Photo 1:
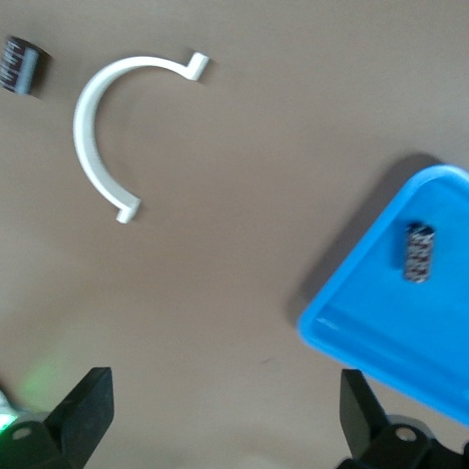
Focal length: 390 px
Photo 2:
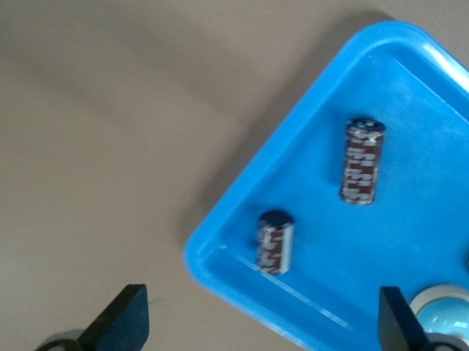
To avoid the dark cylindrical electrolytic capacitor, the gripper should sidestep left.
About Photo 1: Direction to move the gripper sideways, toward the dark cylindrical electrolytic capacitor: right.
